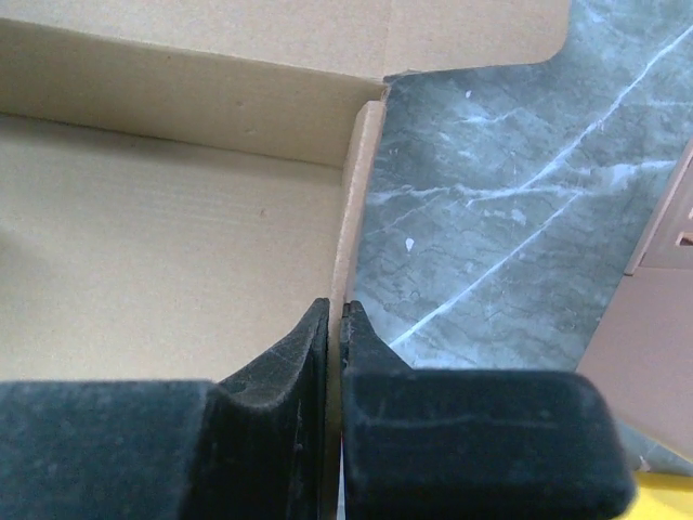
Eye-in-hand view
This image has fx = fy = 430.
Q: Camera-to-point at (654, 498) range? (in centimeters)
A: 19.6 centimeters
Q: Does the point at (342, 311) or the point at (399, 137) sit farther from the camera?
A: The point at (399, 137)
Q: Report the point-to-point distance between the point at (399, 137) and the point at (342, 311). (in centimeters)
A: 9.9 centimeters
